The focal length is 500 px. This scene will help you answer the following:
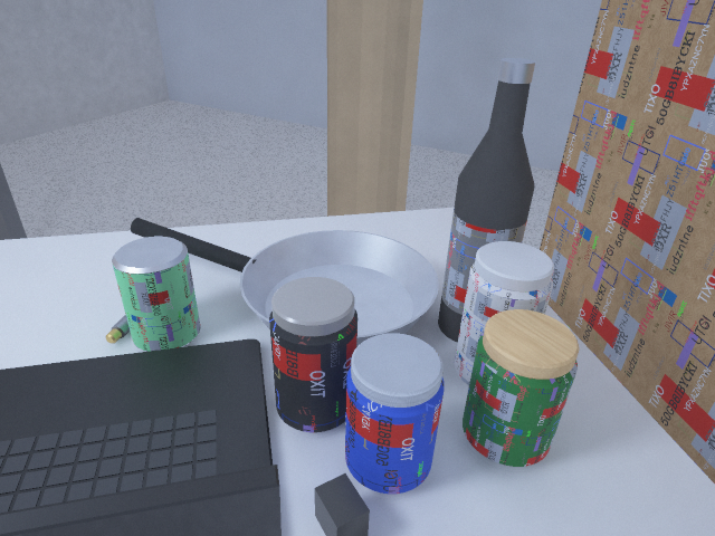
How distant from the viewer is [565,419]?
487mm

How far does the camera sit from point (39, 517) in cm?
17.1

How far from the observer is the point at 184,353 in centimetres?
53.4

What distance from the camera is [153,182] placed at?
2.581 meters

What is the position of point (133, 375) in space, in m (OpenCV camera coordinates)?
(-0.225, 0.108, 0.504)

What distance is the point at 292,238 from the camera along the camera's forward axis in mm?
692

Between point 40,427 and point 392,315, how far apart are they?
1.231 ft

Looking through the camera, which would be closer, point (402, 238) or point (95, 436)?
point (95, 436)

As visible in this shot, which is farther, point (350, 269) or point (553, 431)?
point (350, 269)

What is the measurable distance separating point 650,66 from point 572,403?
500 mm

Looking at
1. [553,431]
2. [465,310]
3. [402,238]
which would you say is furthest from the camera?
[402,238]

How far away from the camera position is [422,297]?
0.619 meters

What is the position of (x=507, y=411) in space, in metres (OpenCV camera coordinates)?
(0.121, 0.116, 0.404)

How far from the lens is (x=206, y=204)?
7.775 ft

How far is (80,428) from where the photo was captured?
0.447 metres

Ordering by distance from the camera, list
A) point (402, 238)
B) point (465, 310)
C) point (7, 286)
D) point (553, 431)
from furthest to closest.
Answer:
point (402, 238) → point (7, 286) → point (465, 310) → point (553, 431)

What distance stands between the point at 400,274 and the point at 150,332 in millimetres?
320

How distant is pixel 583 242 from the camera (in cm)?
87.6

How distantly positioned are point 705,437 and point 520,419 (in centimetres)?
43.8

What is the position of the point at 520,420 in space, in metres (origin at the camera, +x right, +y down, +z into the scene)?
(0.131, 0.123, 0.404)

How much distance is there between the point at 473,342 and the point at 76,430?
370 mm

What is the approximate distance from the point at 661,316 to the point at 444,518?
1.668ft

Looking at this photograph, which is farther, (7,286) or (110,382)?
(7,286)
